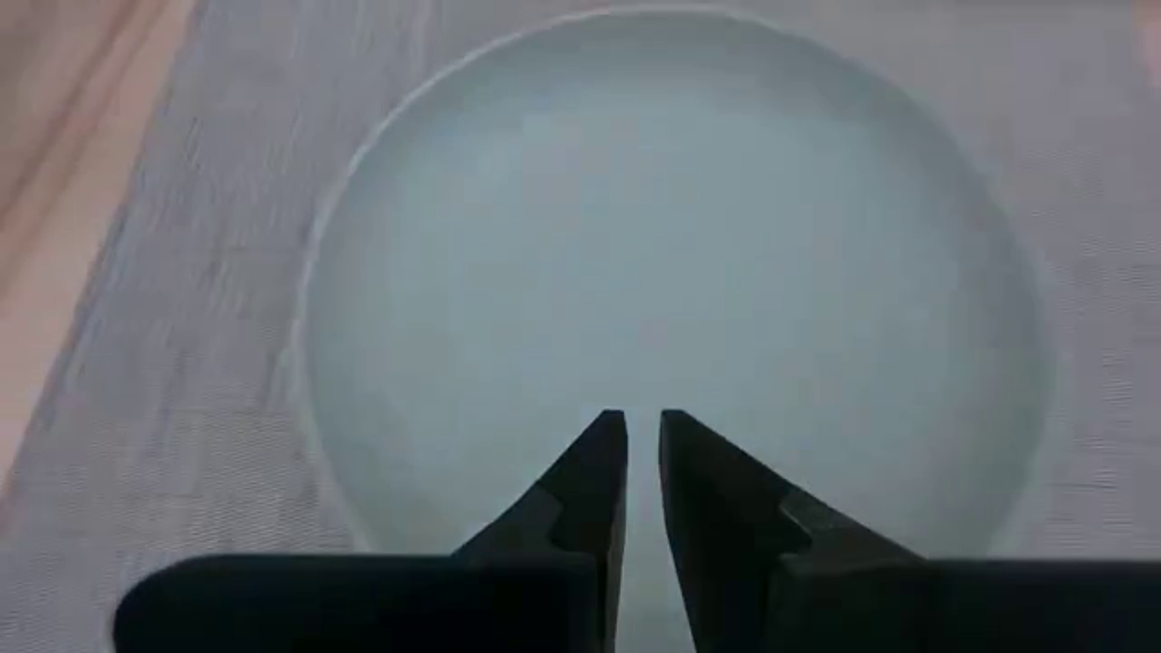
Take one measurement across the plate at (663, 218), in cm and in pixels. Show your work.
Actual size ≈ 20.2 cm
Edges: (314, 434), (999, 214)
Size in the image = √((999 − 314)² + (434 − 214)²) = 719 px
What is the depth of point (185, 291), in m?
0.189
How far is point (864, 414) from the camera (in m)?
0.167
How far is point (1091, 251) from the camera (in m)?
0.185
